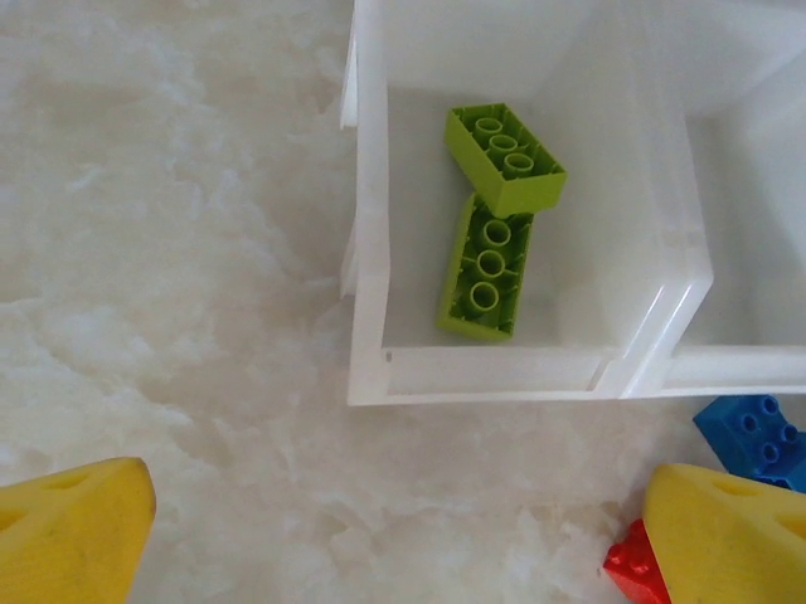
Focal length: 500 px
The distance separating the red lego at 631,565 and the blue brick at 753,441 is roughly 9.0 cm.
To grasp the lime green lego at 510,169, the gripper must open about 3.7 cm.
